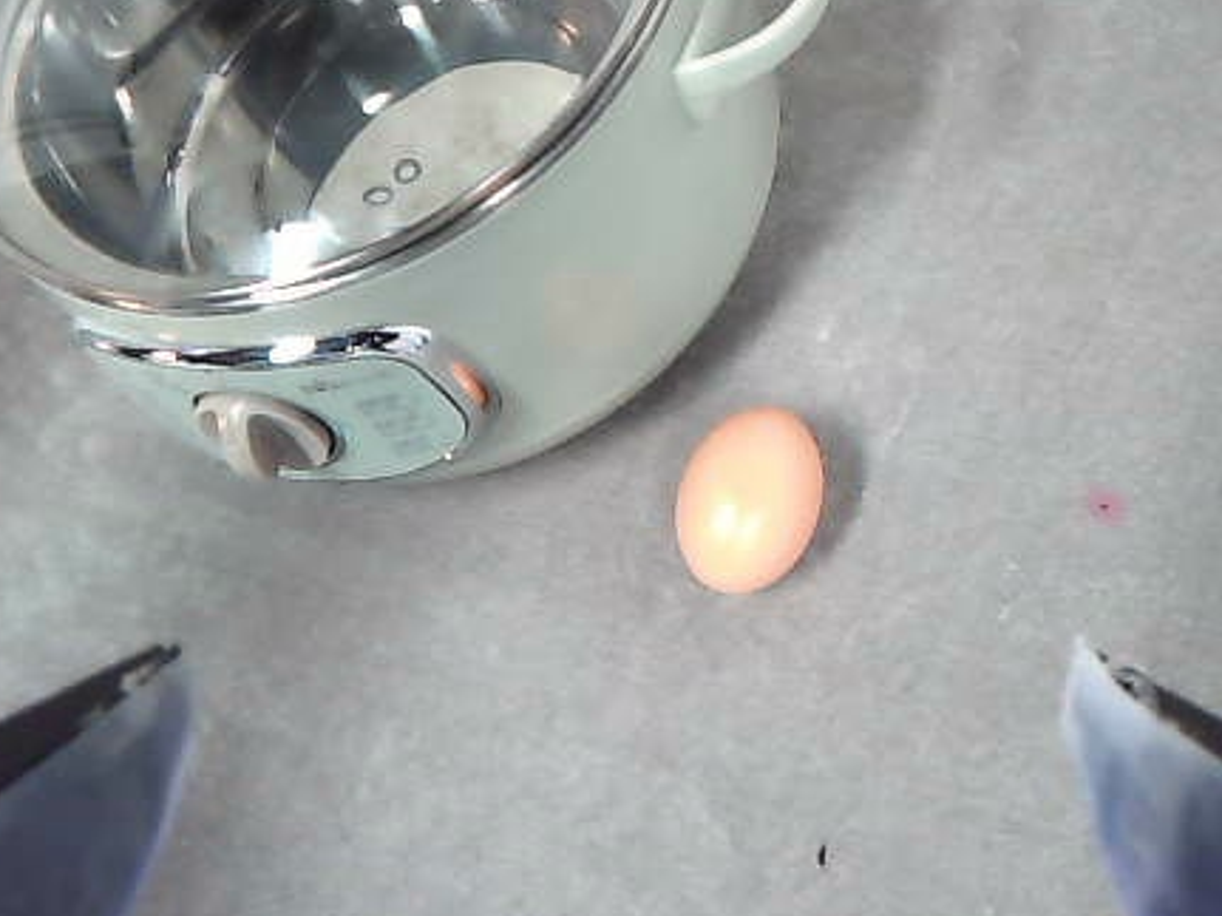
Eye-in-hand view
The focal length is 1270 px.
What's the egg's width? -> about 4.5 centimetres
What distance separates the pot from the camera? -> about 35.4 centimetres
